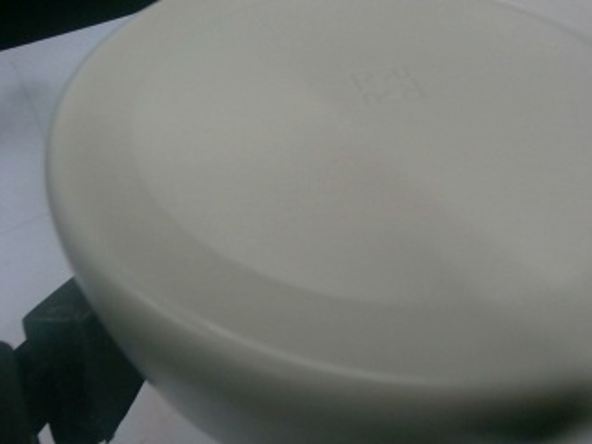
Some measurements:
- How do point (6, 280) and point (19, 71) compare, which is closer to the camera?
- Point (6, 280)
- What's the additional depth of point (10, 67) compared with point (45, 134)?
- 0.069m
- What's the camera's distance to point (78, 374)?
- 0.070m
- Work out how far point (6, 280) is from point (10, 67).
- 0.250m
- What's the camera's distance to point (2, 148)?
- 0.296m
- What's the depth of point (15, 161) in this frame?
- 0.284m
- How far is point (78, 374) to point (45, 134)?
- 0.289m
